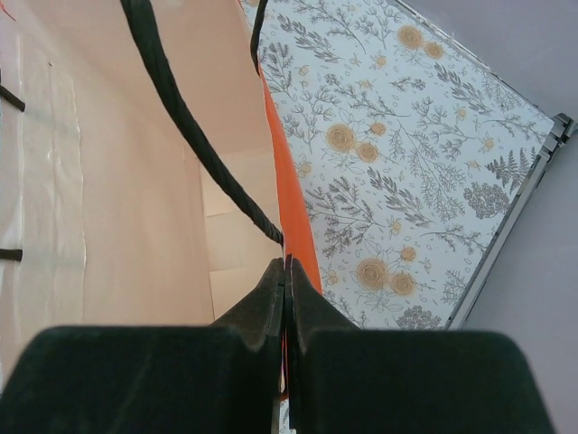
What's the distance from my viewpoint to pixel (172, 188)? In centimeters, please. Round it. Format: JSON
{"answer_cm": 38}
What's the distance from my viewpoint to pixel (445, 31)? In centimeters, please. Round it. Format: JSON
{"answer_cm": 54}
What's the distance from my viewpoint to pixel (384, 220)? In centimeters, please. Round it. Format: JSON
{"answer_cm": 46}
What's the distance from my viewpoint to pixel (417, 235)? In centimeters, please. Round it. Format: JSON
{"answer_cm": 46}
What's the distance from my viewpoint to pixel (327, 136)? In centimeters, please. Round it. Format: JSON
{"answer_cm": 47}
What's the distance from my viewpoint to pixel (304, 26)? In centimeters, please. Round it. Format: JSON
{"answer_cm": 50}
